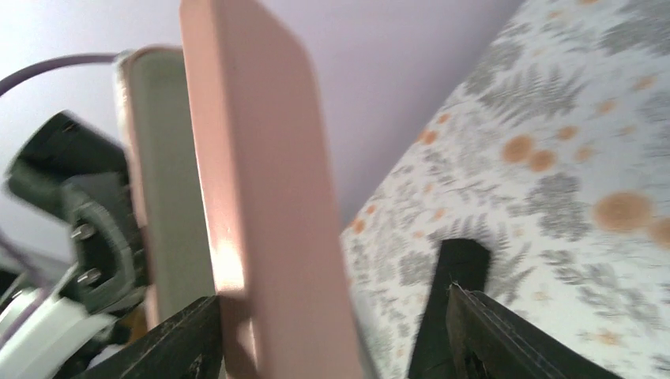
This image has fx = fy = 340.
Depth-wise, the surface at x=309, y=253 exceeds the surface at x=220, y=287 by 2.9 centimetres.
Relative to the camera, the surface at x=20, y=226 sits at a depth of 62.2 centimetres.
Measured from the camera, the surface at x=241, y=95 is 10.4 centimetres away.
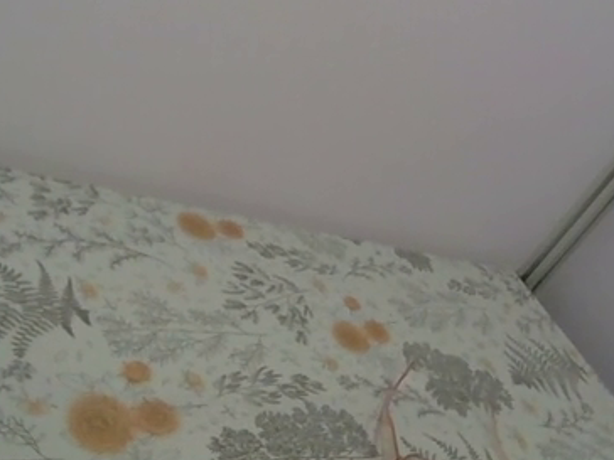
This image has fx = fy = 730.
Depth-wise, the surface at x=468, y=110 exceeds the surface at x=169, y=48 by 17.9 centimetres.
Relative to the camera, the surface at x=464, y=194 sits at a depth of 88.3 centimetres.
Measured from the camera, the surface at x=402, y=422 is 63.5 centimetres away.
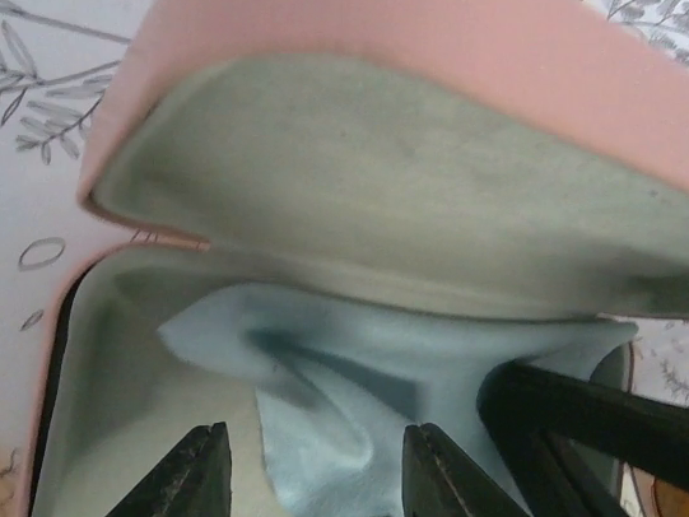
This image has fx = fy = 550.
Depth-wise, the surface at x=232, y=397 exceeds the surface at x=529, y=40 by 6.4 centimetres.
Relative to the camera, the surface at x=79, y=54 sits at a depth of 10.1 centimetres.
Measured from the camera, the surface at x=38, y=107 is 9.7 centimetres away.
